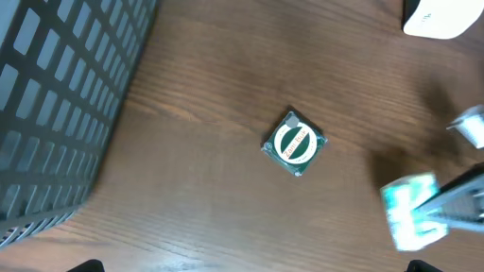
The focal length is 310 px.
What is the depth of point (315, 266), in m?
0.419
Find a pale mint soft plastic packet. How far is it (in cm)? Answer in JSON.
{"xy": [414, 231], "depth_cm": 34.4}
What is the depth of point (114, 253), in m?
0.400
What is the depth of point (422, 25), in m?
0.436
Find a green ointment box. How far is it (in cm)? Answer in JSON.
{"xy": [297, 142], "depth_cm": 40.5}
